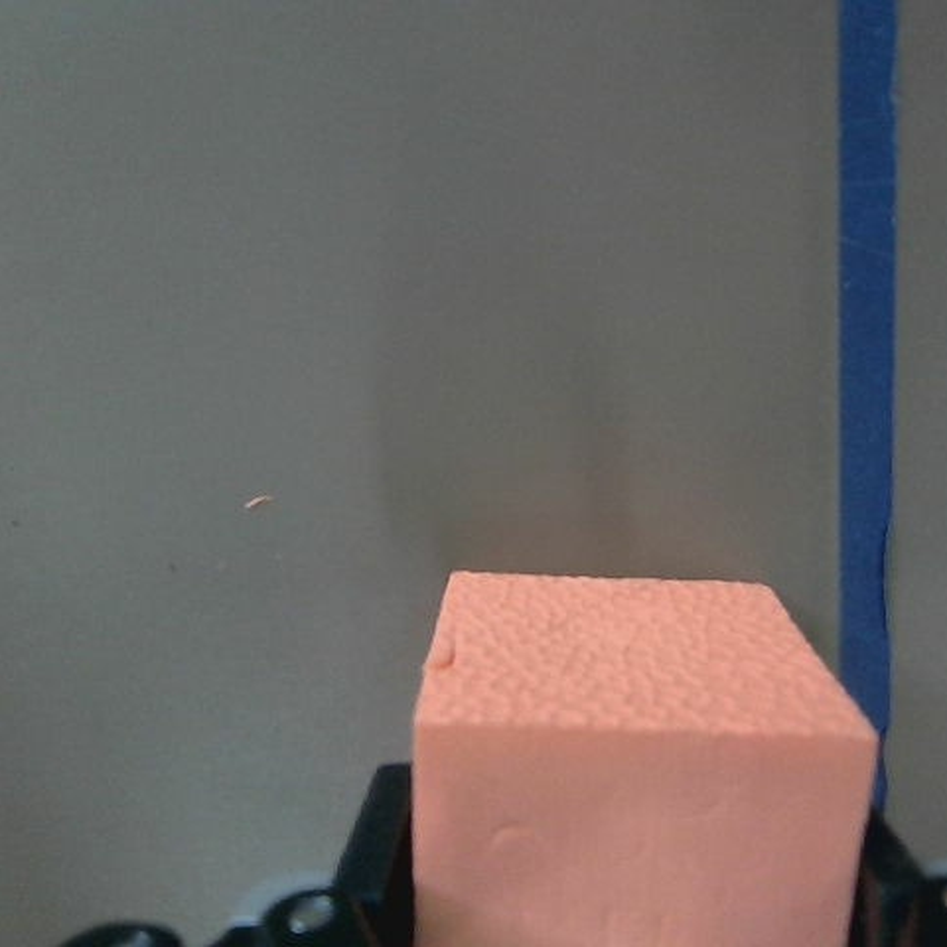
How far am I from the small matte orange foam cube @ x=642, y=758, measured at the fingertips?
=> 2.1 inches
